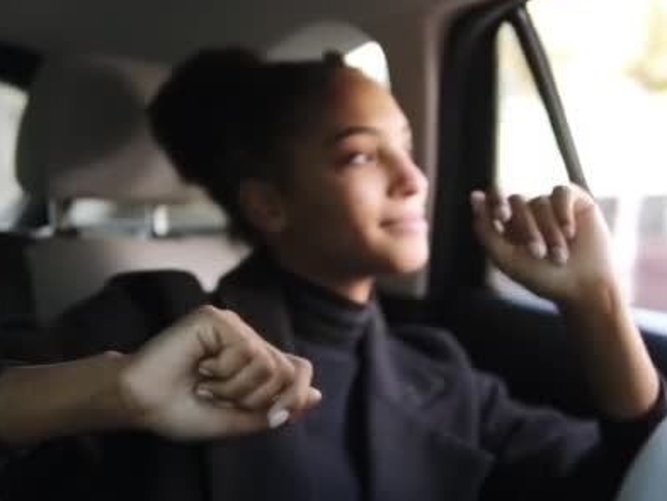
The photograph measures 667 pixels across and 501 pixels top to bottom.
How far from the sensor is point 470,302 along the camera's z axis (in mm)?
1848

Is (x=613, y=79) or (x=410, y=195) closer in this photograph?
(x=410, y=195)

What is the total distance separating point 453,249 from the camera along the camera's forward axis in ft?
6.27

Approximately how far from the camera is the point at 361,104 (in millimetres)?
1378

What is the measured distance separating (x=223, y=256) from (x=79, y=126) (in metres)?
0.32

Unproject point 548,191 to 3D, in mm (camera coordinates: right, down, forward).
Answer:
(221, -60, 1167)

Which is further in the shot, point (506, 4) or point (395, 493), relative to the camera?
point (506, 4)

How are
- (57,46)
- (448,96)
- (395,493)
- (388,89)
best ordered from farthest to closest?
(57,46) → (448,96) → (388,89) → (395,493)

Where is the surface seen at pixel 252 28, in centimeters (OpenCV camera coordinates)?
(-13, -36, 181)

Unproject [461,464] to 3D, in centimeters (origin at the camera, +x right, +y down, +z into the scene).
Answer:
(15, 25, 132)

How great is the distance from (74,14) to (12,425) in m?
1.15

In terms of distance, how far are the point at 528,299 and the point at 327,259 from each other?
17.6 inches

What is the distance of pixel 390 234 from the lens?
129 cm

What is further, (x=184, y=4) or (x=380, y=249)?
(x=184, y=4)

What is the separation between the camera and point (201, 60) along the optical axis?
1625 millimetres

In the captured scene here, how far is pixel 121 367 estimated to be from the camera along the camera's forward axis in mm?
916

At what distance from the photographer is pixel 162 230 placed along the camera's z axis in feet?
6.53

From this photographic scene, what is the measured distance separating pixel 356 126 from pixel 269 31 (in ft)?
1.61

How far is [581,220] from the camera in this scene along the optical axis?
1152 millimetres

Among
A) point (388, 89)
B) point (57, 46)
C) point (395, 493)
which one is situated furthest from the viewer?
point (57, 46)

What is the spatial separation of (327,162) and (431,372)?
304 millimetres

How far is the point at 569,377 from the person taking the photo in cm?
152

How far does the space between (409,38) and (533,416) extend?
61 cm
